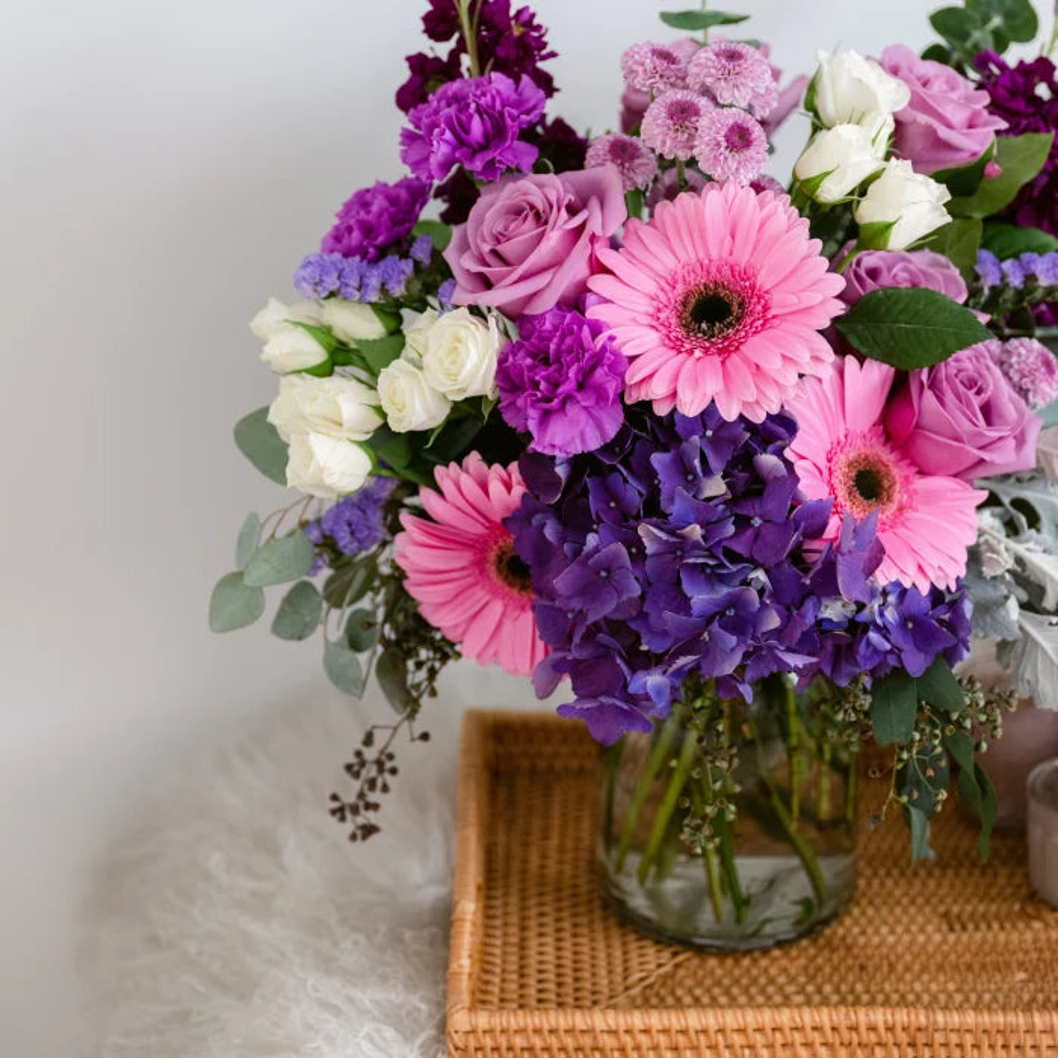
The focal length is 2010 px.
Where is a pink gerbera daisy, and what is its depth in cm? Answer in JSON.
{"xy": [718, 301], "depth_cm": 83.1}
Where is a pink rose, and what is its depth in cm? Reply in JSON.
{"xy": [535, 239], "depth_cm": 82.2}
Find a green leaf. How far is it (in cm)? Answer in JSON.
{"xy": [910, 327], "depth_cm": 84.0}
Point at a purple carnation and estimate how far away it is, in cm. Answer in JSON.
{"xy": [563, 383], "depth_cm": 80.5}
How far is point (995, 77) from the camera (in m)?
0.935
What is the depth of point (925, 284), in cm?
86.0
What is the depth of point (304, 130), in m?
1.156
